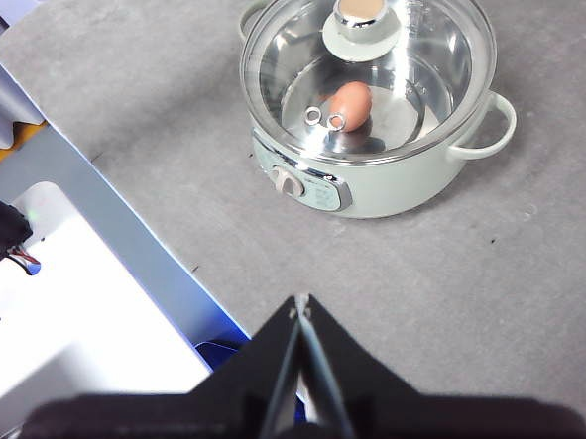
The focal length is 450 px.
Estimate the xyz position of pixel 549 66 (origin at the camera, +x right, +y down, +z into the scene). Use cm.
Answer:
(31.4, -18.7, 54.4)

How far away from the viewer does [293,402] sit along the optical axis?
11.2 cm

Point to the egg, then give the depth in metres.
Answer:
(351,103), 0.458 metres

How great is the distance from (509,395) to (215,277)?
31.8 centimetres

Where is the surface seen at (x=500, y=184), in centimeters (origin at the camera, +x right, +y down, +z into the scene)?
(23.1, -3.9, 49.5)

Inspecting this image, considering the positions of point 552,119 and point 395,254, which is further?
point 552,119

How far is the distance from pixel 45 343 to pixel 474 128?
0.502 m

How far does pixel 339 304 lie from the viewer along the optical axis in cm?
47.3

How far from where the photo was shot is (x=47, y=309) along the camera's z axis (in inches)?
20.56

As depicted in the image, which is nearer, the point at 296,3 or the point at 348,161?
the point at 348,161

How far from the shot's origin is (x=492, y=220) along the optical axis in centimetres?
48.1

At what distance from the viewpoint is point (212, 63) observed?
2.073 ft

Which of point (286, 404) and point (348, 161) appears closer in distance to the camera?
point (286, 404)

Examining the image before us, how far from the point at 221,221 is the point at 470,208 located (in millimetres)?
284

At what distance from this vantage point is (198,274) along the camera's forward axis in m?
0.509

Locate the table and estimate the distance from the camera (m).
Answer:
[452, 281], 0.463 m

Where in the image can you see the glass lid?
[367, 73]

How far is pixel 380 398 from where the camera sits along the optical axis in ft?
0.198

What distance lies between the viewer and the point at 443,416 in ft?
0.178

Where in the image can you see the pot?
[373,133]

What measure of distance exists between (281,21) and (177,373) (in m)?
0.383
